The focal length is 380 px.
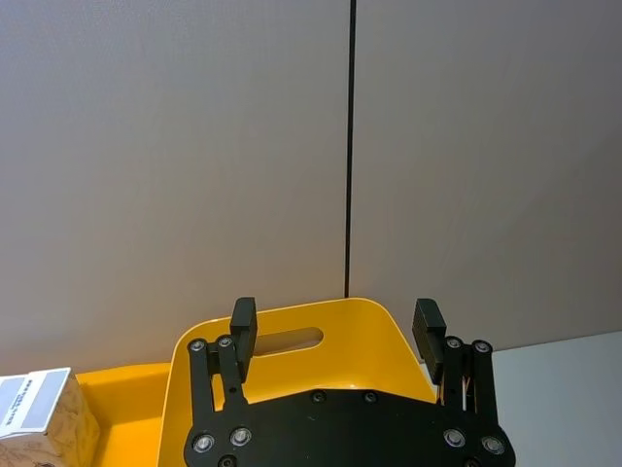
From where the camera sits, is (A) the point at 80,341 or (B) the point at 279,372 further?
(B) the point at 279,372

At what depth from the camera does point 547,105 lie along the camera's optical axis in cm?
30.7

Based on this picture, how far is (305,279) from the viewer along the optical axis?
1.204ft

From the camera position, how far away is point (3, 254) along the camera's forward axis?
0.996 ft

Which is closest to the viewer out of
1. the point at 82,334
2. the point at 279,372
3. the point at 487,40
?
the point at 487,40

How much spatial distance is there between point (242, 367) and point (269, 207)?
0.627ft

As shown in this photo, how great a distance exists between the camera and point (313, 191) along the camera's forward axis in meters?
0.318

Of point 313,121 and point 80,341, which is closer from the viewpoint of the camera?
point 313,121

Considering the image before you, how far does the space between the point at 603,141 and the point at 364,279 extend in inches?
9.63

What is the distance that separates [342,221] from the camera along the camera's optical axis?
0.339 m

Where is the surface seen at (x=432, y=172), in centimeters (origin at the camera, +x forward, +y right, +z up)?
(32.5, 10.3, 5.2)

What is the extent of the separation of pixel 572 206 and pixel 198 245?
35.6cm

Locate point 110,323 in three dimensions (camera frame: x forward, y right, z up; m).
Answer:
(0.358, -0.191, -0.085)

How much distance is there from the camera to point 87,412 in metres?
0.361

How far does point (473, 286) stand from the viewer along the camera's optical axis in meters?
0.408

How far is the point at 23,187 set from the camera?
0.278 metres

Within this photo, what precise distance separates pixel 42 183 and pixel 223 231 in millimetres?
136

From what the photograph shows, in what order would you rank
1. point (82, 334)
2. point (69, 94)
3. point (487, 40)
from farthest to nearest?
1. point (82, 334)
2. point (487, 40)
3. point (69, 94)

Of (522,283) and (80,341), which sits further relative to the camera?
(522,283)

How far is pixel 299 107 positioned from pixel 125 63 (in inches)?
4.65

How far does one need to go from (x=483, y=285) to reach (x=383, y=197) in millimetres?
170

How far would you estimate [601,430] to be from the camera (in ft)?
1.292

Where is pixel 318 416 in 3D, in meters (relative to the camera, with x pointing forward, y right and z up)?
(0.115, 0.002, -0.055)
